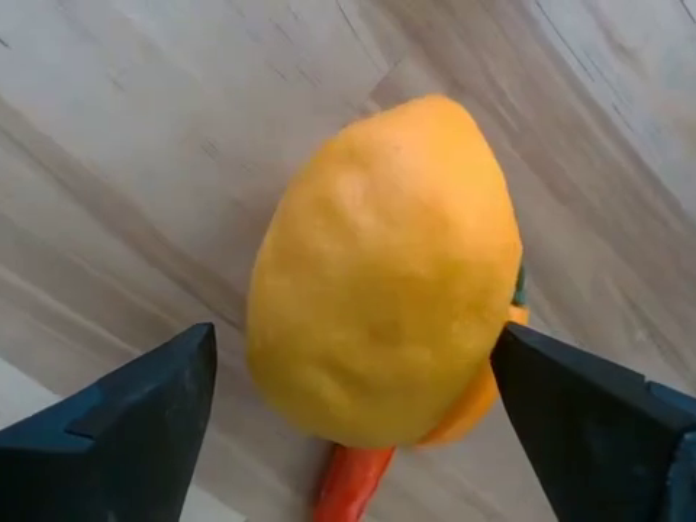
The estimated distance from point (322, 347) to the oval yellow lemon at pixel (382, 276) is 1.8cm.
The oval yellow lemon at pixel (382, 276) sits 8.6cm from the camera.
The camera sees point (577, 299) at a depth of 15.6cm.
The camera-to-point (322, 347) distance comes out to 9.1cm.
